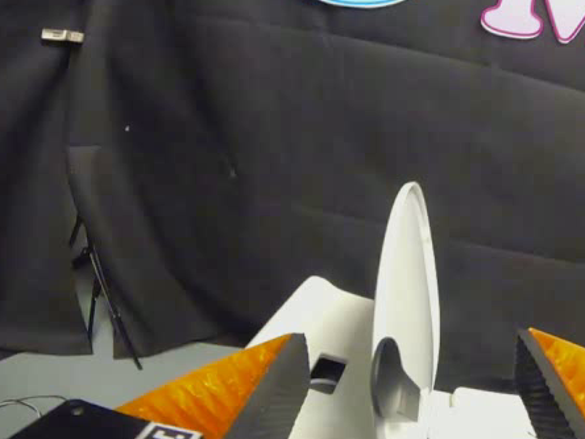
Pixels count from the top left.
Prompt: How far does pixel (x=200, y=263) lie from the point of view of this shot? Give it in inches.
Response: 46.3 in.

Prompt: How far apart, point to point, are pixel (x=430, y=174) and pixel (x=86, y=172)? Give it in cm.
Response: 85.7 cm.

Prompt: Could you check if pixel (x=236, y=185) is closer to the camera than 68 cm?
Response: No.

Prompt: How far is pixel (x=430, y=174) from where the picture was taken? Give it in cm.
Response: 83.7 cm.

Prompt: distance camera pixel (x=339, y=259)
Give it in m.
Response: 1.008 m.

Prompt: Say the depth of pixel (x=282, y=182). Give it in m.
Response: 0.970 m.

